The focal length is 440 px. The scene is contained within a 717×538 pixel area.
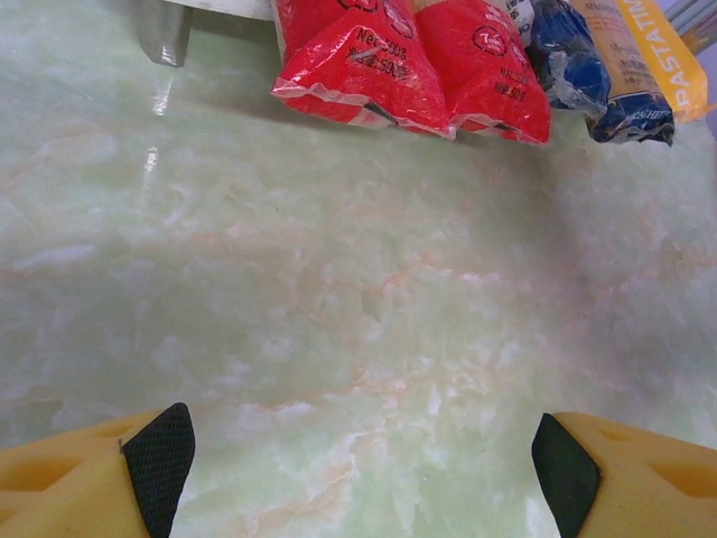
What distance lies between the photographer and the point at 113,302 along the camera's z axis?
7.52 inches

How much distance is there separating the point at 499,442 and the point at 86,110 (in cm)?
28.7

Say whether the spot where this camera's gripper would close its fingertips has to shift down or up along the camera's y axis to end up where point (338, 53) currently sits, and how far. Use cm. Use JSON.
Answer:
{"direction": "up", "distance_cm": 11.8}

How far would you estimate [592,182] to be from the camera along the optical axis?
0.428m

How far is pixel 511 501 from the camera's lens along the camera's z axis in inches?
9.67

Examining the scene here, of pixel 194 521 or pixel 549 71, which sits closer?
pixel 194 521

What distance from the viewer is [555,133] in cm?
43.0

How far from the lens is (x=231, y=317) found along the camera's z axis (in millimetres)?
213

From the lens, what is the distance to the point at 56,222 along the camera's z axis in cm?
19.3

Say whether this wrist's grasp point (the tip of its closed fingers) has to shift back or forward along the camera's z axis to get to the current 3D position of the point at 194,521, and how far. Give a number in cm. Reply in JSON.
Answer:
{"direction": "forward", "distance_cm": 7.9}

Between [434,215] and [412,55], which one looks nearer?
[412,55]

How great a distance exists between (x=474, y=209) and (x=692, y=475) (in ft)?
0.897

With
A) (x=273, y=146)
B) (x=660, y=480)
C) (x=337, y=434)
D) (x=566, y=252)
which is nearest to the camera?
(x=660, y=480)

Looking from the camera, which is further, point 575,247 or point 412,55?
point 575,247

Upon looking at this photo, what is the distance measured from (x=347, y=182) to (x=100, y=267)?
0.148 meters

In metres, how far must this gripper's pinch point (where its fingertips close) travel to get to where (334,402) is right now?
0.131

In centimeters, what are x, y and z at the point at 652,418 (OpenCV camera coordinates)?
(22.4, 11.4, 33.2)

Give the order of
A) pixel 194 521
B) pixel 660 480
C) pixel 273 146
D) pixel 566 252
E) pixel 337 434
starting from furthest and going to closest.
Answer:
pixel 566 252
pixel 273 146
pixel 337 434
pixel 194 521
pixel 660 480

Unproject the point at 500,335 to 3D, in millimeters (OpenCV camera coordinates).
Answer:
(94, 44, 291)

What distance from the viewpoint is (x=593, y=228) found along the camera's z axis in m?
0.396

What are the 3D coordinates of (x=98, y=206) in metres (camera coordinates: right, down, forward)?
(-0.121, -0.029, 0.203)

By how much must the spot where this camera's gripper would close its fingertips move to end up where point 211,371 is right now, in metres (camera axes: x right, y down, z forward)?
(-0.068, 0.017, 0.104)

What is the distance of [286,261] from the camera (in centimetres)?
23.8

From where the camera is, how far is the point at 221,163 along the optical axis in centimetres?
24.3

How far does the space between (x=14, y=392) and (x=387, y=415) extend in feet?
0.532

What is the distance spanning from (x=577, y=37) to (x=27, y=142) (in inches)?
12.42
